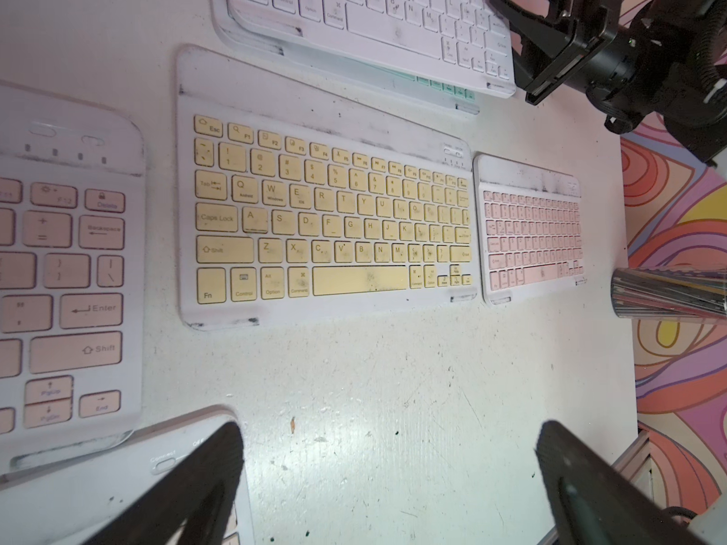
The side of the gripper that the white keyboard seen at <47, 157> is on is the left.
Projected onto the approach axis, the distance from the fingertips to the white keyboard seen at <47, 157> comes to 8.0 cm.
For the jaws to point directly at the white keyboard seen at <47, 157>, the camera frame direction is up.
